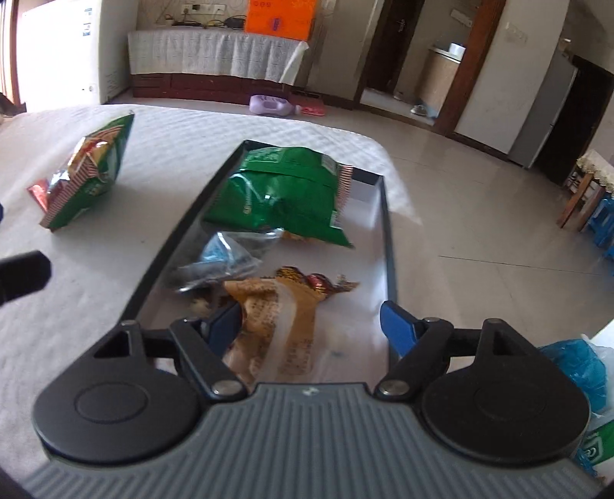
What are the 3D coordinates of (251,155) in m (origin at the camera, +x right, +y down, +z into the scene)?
(-0.058, -0.077, 0.261)

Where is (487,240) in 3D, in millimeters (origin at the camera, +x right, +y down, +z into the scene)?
(882, 25, 1238)

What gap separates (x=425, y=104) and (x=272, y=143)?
317.5 centimetres

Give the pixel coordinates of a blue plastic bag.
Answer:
[580,369]

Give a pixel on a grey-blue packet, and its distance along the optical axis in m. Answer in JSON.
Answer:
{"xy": [223, 257], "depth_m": 0.187}

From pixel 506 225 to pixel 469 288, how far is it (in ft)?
2.539

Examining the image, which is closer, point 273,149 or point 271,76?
point 273,149

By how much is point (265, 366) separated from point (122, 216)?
22.5 centimetres

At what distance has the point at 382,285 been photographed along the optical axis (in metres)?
0.231

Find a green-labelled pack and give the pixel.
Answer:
(591, 453)

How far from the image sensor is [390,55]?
2.867m

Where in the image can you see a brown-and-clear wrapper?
(276,319)

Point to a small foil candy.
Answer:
(319, 282)

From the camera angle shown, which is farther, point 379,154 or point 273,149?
point 379,154

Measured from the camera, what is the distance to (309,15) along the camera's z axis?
1.303m

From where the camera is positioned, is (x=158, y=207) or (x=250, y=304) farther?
(x=158, y=207)

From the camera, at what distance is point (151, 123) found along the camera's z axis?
1.295ft

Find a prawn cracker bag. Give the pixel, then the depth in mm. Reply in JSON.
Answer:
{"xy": [88, 177], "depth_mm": 188}

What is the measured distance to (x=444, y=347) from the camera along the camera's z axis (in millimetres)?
77

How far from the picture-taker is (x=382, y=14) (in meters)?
1.587

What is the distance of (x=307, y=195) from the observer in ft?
0.745

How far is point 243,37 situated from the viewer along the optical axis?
1.385 m

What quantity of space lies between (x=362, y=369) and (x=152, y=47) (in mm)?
2063
